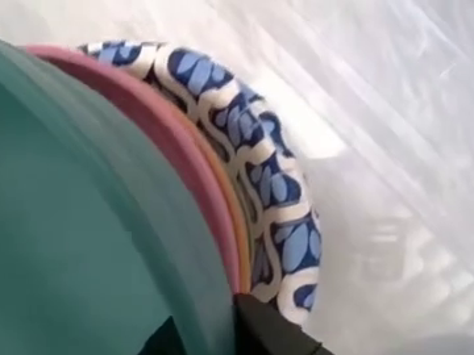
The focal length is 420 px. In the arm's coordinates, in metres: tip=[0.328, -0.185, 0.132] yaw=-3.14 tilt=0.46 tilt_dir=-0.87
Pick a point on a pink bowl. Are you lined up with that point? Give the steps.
Pink bowl: at (125, 91)
Where the gripper would land: (255, 279)
Gap right in the image ≈ -0.039 m
Gap up in the image ≈ 0.068 m
Image right, in the arm's axes = (cos(yaw), sin(yaw)) = (cos(-3.14), sin(-3.14)) = (-1.000, -0.002)
Image up, in the arm's axes = (-sin(yaw), cos(yaw)) = (0.002, -1.000)
Move = gap right · image right + gap up · image up = -0.039 · (-1.000, -0.002) + 0.068 · (0.002, -1.000) = (0.039, -0.068) m
Goal = tip + move = (0.328, -0.185) + (0.039, -0.068) = (0.367, -0.253) m
Length of the move = √(0.039² + (-0.068)²) = 0.078 m
Lined up (within 0.02 m)? 0.078 ≥ 0.02, so no
